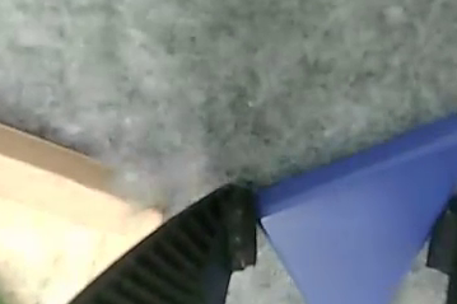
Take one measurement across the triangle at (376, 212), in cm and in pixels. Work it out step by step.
Physical span ≈ 2.9 cm
Opposite edges: (305, 171), (425, 241)
Apparent span = √((425 - 305)² + (241 - 171)²) = 139 px
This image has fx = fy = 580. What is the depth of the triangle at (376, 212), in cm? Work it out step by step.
Distance = focal length × physical span / apparent span = 580 × 2.9 / 139 = 12.1 cm
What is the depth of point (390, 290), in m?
0.13
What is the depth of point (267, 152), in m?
0.12
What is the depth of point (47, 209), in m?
0.12
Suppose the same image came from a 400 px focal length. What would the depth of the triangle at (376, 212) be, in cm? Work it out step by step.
Distance = focal length × physical span / apparent span = 400 × 2.9 / 139 = 8.3 cm
